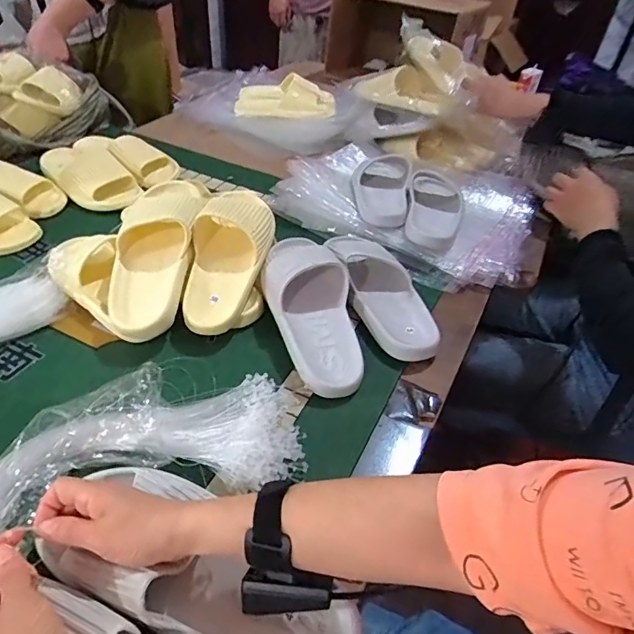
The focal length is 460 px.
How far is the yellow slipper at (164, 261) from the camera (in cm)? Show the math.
Opposite edges: (176, 179), (131, 343)
Real span across the line of sight: about 23.3 cm
Apparent span = sqrt((176 - 131)^2 + (343 - 179)^2) = 170 px
Distance = focal length * real span / apparent span = 460 * 23.3 / 170 = 63.0 cm
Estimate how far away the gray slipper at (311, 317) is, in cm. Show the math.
Opposite edges: (298, 237), (327, 399)
Real span across the line of sight: about 21.6 cm
Apparent span = sqrt((327 - 298)^2 + (399 - 237)^2) = 165 px
Distance = focal length * real span / apparent span = 460 * 21.6 / 165 = 60.2 cm
